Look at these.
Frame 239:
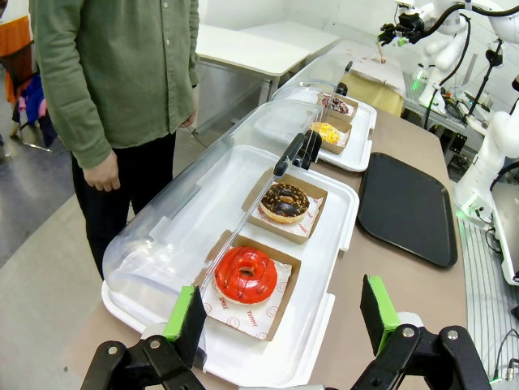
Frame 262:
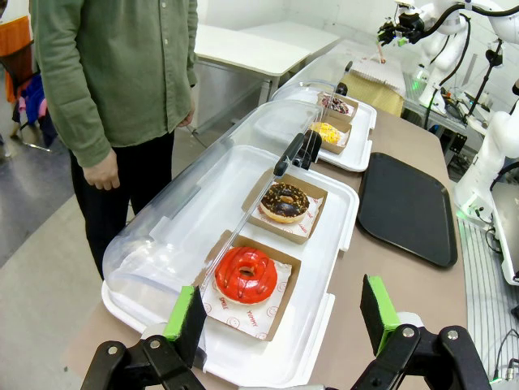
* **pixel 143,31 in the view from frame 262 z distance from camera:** 508 mm
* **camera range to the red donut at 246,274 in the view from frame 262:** 422 mm
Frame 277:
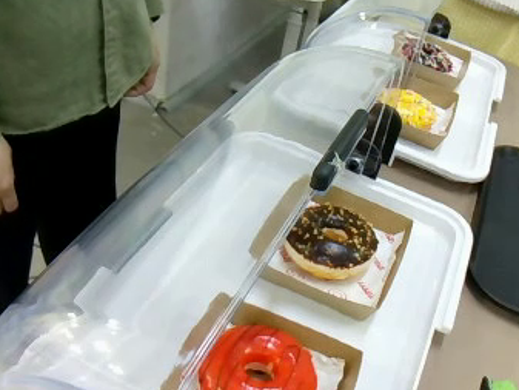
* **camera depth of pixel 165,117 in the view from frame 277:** 2229 mm
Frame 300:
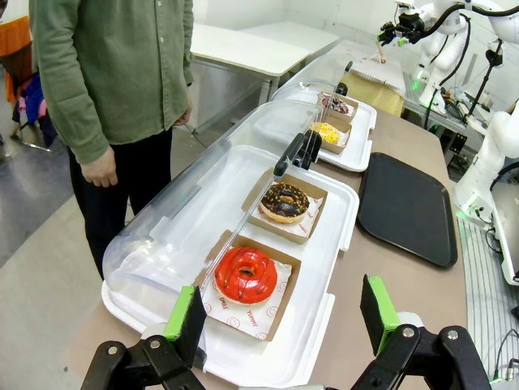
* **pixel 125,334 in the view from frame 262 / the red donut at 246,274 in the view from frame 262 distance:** 195 mm
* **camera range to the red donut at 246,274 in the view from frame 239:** 425 mm
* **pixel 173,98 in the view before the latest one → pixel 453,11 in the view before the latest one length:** 1206 mm
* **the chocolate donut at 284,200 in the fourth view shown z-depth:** 555 mm
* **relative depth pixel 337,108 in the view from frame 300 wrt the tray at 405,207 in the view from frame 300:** 267 mm
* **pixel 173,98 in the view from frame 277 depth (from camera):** 2326 mm
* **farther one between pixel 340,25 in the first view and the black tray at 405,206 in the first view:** pixel 340,25 in the first view
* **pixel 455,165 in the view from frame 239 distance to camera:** 2461 mm
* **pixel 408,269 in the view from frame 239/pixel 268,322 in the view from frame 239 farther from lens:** pixel 408,269 in the view from frame 239
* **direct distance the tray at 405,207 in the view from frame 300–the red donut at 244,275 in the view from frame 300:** 443 mm
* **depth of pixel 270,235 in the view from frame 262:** 511 mm
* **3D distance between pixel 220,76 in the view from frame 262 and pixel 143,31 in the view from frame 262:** 1821 mm
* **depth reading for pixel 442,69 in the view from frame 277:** 913 mm
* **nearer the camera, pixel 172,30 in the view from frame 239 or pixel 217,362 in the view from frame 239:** pixel 217,362 in the view from frame 239
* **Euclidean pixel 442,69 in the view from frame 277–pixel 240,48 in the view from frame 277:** 1902 mm
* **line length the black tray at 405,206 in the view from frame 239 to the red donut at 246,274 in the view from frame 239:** 443 mm
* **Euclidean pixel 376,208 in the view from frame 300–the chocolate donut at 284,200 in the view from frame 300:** 225 mm
